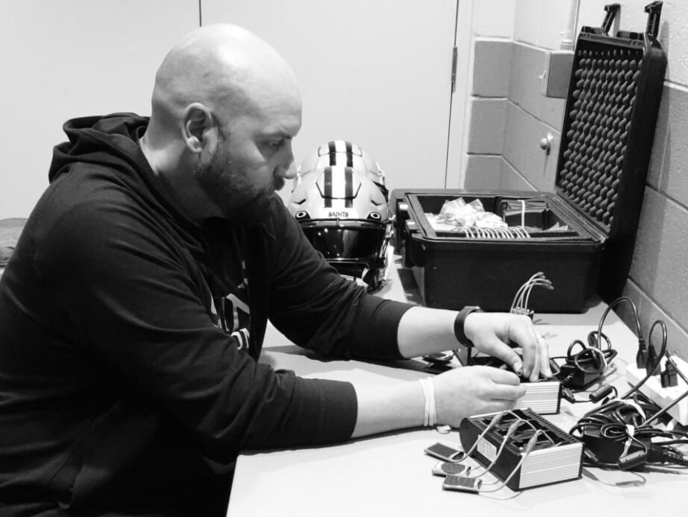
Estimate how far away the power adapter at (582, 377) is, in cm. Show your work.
Edge pixels: (556, 375), (601, 378)
Real size ≈ 7.4 cm
Apparent size = √((601 − 556)² + (378 − 375)²) = 45 px
Focal length ≈ 720 px
Depth = focal length × real size ÷ apparent size = 720 × 7.4 ÷ 45 = 118.4 cm
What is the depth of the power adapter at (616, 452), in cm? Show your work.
Edge pixels: (579, 439), (649, 453)
Real size ≈ 9.5 cm
Apparent size = √((649 − 579)² + (453 − 439)²) = 71 px
Depth = focal length × real size ÷ apparent size = 720 × 9.5 ÷ 71 = 96.3 cm
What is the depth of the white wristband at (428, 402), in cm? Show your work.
Edge pixels: (425, 378), (431, 426)
Real size ≈ 7.2 cm
Apparent size = √((431 − 425)² + (426 − 378)²) = 48 px
Depth = focal length × real size ÷ apparent size = 720 × 7.2 ÷ 48 = 108.0 cm
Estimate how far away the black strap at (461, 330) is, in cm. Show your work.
Edge pixels: (473, 305), (464, 347)
Real size ≈ 7.3 cm
Apparent size = √((473 − 464)² + (347 − 305)²) = 43 px
Depth = focal length × real size ÷ apparent size = 720 × 7.3 ÷ 43 = 122.2 cm
